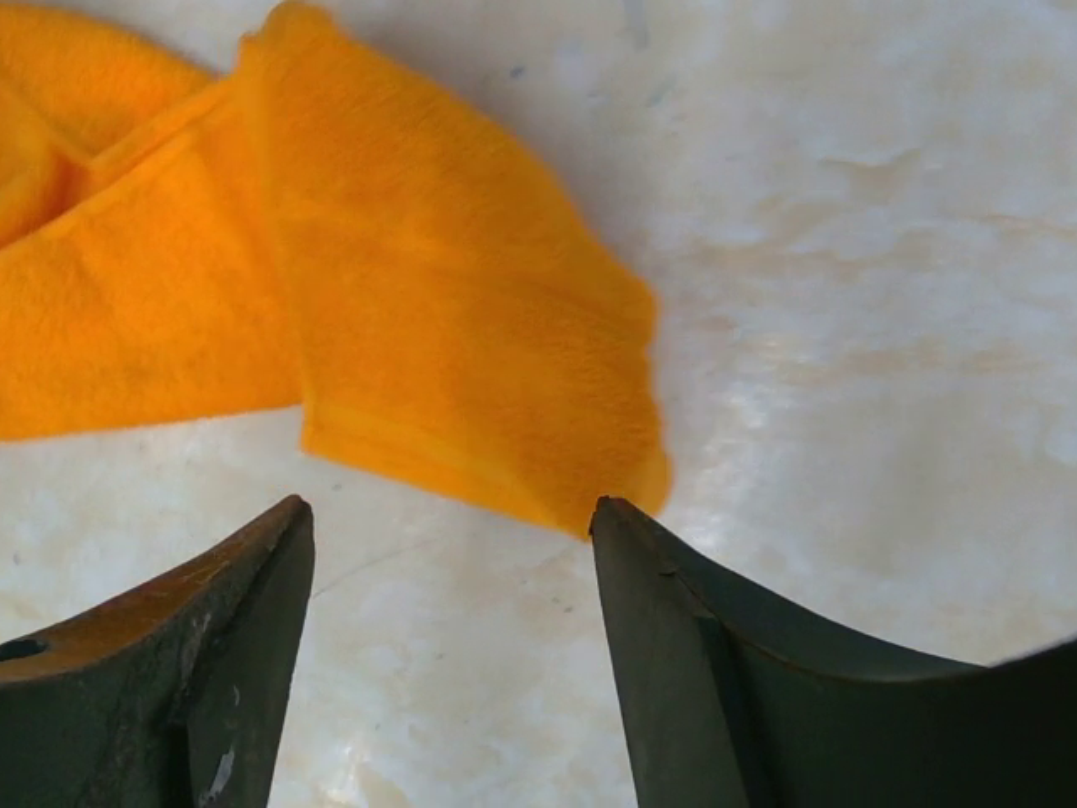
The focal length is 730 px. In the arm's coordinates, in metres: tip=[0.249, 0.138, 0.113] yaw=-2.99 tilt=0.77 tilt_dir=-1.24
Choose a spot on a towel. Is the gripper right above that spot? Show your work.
Towel: at (101, 239)
Where the gripper would land: (503, 447)
Offset right in the picture ≈ -0.136 m
Offset up in the picture ≈ 0.064 m
Picture right, in the arm's axes = (cos(yaw), sin(yaw)) = (cos(-2.99), sin(-2.99)) = (-0.989, -0.151)
Picture up, in the arm's axes = (-sin(yaw), cos(yaw)) = (0.151, -0.989)
Move = offset right × picture right + offset up × picture up = -0.136 × (-0.989, -0.151) + 0.064 × (0.151, -0.989) = (0.144, -0.043) m
Target = tip + move = (0.249, 0.138) + (0.144, -0.043) = (0.393, 0.095) m
Length of the move = √(0.144² + (-0.043)²) = 0.150 m
Lined up (within 0.02 m)? 0.150 ≥ 0.02, so no
